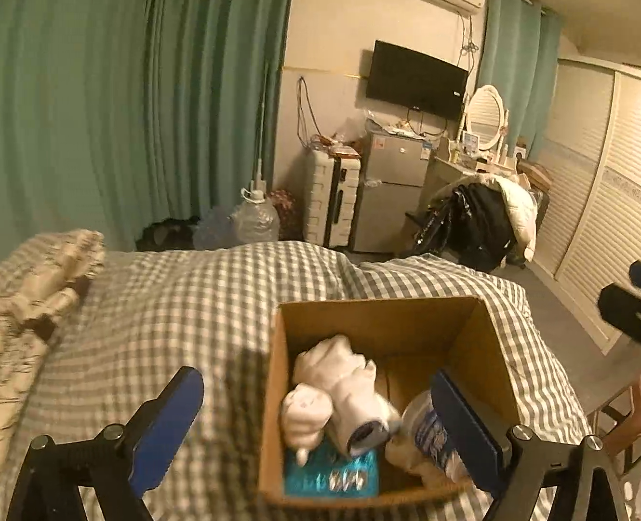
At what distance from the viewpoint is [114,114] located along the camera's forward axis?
1.193 meters

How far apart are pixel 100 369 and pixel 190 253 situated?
0.295 metres

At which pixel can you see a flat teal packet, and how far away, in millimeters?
(328, 476), 234 millimeters

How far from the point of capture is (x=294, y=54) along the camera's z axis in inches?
62.56

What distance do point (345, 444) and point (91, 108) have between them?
1580mm

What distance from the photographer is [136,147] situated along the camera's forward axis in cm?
156.5

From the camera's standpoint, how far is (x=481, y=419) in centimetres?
7.2

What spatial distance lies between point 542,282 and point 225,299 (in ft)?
8.552

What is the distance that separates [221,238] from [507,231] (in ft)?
4.626

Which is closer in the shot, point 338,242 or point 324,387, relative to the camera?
point 324,387

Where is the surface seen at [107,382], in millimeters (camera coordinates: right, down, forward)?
(-248, 135, 256)

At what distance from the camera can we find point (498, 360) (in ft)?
0.765

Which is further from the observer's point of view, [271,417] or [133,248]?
[133,248]

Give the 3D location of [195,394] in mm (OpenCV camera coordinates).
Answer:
(-47, 49, 95)

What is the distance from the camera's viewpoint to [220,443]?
23.0 cm

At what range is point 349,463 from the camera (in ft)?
0.803

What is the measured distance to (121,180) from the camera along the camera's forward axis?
1.414 m

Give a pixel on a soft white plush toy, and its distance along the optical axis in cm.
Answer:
[328,392], 25.8 cm

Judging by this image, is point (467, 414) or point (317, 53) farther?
point (317, 53)
